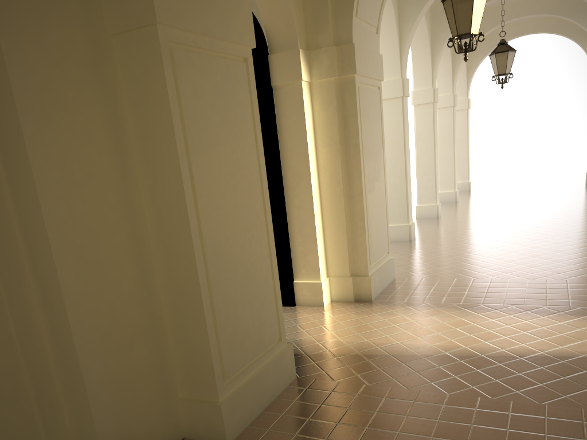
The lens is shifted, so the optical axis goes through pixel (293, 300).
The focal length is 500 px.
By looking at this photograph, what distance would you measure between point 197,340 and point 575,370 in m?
3.98

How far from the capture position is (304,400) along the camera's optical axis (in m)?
5.38

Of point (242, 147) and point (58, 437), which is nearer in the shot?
point (58, 437)

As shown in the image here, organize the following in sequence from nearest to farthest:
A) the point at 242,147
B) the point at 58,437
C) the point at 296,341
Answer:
the point at 58,437
the point at 242,147
the point at 296,341

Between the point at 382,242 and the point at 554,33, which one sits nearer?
the point at 382,242

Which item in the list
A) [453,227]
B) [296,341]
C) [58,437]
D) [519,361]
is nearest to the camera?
[58,437]

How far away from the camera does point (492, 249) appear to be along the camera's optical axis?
11.2 m

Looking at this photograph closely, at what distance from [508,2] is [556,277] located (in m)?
12.9

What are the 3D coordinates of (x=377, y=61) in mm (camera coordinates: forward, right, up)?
(8414, 1408, 3999)

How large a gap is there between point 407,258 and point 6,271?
9.01 metres

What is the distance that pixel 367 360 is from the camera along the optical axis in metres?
6.20

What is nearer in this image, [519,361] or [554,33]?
[519,361]

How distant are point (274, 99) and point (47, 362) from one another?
5588 millimetres

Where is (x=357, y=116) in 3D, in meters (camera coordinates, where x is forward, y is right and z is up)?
(7.74, 0.99, 2.84)

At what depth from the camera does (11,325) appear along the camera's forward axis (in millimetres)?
3622

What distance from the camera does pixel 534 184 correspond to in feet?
74.2

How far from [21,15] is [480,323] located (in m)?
6.13

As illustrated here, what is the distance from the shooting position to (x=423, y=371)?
573cm

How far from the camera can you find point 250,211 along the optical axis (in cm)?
501

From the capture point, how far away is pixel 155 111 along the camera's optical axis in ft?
13.1

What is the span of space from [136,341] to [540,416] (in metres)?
3.68

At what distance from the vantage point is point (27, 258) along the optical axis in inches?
144

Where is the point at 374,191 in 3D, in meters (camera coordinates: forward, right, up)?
(8.60, 1.39, 1.87)
